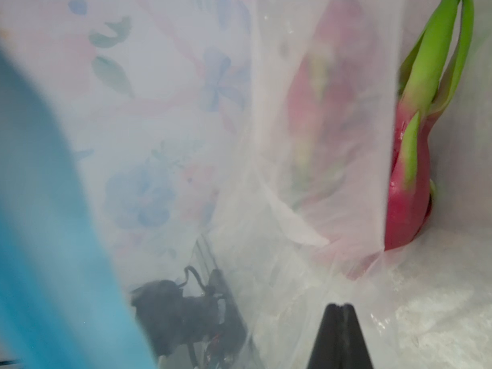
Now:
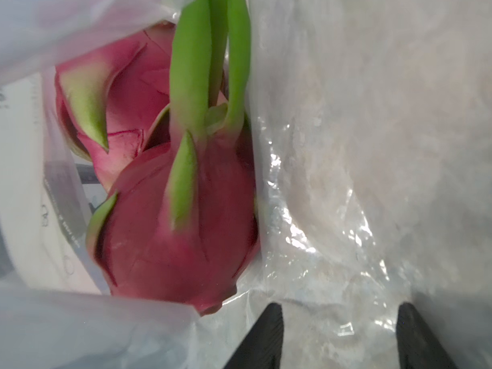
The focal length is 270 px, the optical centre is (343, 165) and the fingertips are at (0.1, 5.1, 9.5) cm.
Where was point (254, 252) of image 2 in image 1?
[425, 224]
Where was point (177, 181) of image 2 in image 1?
[410, 150]
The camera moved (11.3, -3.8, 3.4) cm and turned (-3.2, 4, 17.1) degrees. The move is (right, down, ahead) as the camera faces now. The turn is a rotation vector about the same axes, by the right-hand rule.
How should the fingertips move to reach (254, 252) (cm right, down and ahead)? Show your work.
Same point in image 1: (425, 224)
Lens distortion: small
With the camera's turn undone = (425, 224) rotated by (3.2, -4, -17.1) degrees = (416, 184)
Parallax in x = 416 − 254 = 162 px
Pixels from centre = 416 − 343 = 73 px
Depth = (focal length × move right − pixels from centre × move ahead) / parallax = (270 × 11.3 − 73 × 3.4) / 162 = (3051 − 248.2) / 162 = 2802.8 / 162 = 17.3 cm
Right of the camera ≈ -5.7 cm
Down from the camera ≈ 5.2 cm
From the fingertips = (right, down, depth) − fingertips = (-5.7, 5.2, 17.3) − (0.1, 5.1, 9.5) = (-5.8, 0.1, 7.8) cm
Would closing now pinch that exact spot? no
